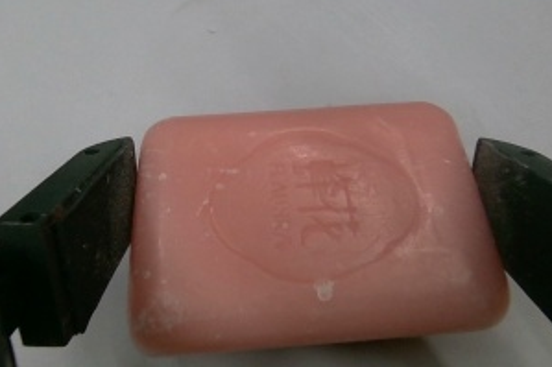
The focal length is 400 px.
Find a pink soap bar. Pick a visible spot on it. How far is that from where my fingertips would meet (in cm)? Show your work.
Where the fingertips would meet: pixel (300, 168), depth ≈ 11.2 cm
Pink soap bar: pixel (314, 238), depth ≈ 7.2 cm
Ahead = object depth − fingertip depth = 7.2 − 11.2 = -4.0 cm
Right of the fingertips ≈ -0.1 cm
Down from the fingertips ≈ 1.0 cm
Straight-line distance = √(ahead² + right² + down²) = √((-4.0)² + (-0.1)² + 1.0²) = 4.1 cm
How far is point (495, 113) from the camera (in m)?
0.130
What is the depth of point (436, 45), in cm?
14.4
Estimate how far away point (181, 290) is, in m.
0.069
